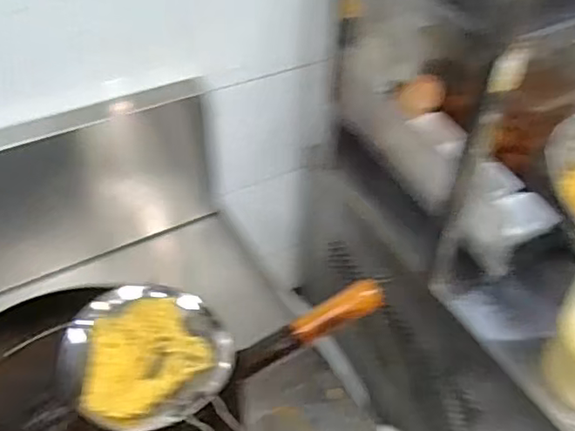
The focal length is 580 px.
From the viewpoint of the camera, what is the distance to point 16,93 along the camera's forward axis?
0.920 m

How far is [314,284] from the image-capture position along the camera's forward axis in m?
1.314

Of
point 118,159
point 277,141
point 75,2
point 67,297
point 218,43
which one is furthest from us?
point 118,159

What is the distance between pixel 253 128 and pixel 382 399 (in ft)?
1.978

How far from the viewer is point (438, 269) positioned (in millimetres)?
912

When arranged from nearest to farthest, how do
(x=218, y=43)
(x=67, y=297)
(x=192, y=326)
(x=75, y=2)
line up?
1. (x=192, y=326)
2. (x=67, y=297)
3. (x=75, y=2)
4. (x=218, y=43)

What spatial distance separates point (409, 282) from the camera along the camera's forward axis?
1019 mm

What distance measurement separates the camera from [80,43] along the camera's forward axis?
93.1 cm

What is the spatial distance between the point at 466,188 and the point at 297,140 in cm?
41.9

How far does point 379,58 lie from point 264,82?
0.705ft

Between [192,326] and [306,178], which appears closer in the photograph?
[192,326]

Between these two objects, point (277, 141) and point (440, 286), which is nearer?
point (440, 286)

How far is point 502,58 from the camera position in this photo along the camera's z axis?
0.643 metres

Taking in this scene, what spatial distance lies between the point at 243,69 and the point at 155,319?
0.511 metres

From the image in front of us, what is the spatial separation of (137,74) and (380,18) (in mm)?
429

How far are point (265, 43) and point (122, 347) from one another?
0.581m

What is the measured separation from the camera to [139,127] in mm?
1431

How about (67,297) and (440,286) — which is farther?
(440,286)

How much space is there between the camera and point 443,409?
1.026m

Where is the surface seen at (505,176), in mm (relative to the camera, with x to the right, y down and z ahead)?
(370, -67, 969)

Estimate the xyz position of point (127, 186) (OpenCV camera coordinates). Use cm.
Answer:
(-40.0, -7.3, 146.6)

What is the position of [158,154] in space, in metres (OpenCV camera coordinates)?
(-0.330, -0.158, 1.500)

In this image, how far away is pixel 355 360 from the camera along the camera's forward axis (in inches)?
47.17
